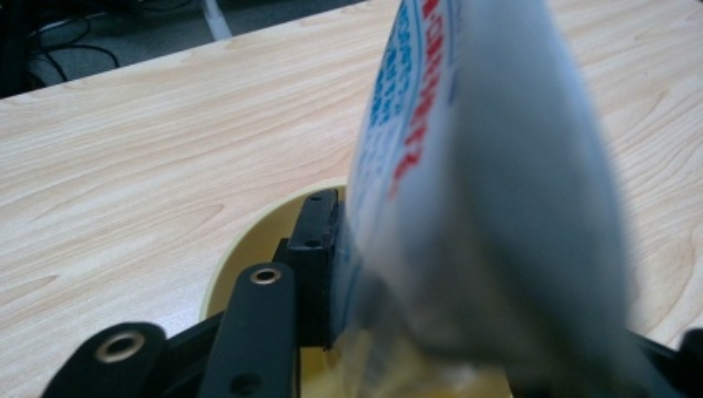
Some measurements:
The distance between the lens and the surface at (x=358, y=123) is 28 centimetres.
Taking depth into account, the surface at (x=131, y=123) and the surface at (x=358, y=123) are 17 centimetres apart.
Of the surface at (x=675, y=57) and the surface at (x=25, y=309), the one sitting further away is the surface at (x=675, y=57).
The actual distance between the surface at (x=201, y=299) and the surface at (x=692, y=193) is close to 33 centimetres.
